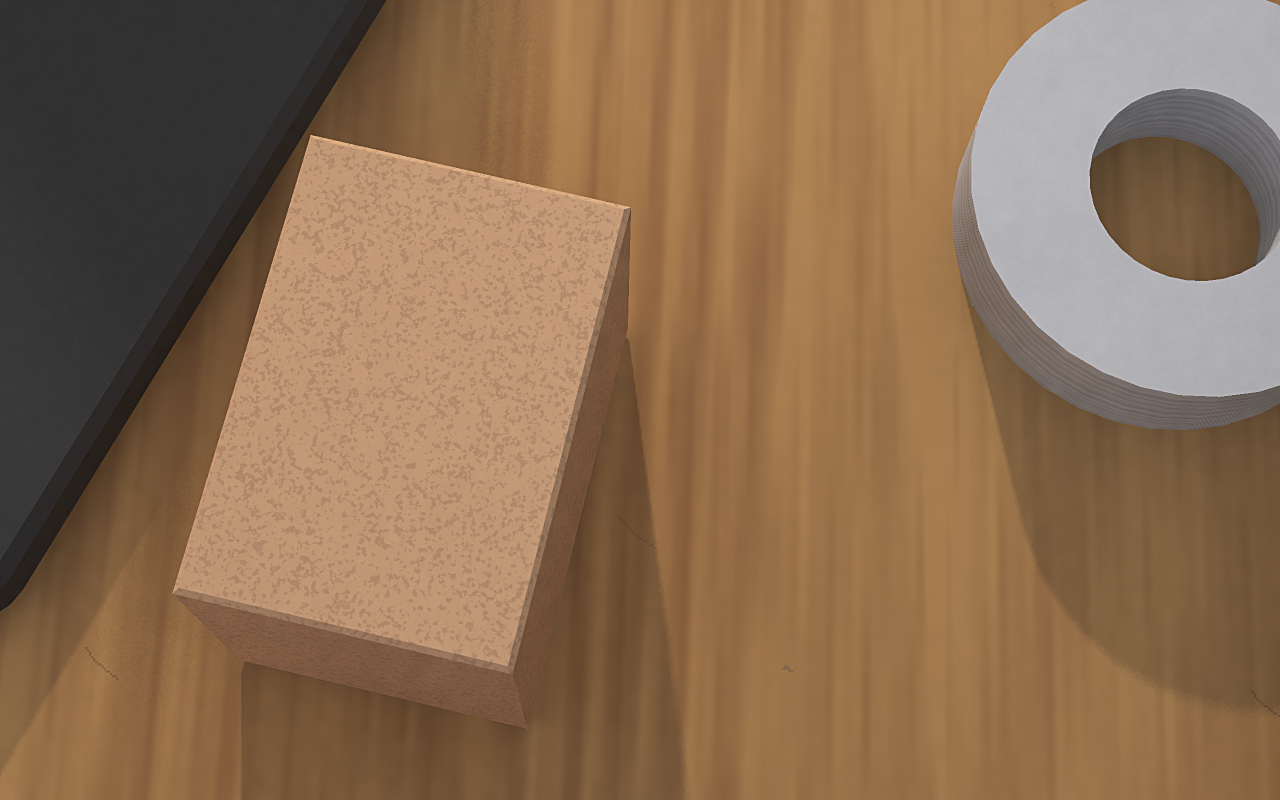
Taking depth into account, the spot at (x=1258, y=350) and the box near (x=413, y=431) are 13.1 cm apart.
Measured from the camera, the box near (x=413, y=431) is 28.3 cm away.
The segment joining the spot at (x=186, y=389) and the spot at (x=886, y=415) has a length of 11.1 cm.
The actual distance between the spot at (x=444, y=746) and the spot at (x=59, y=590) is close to 6.5 cm.
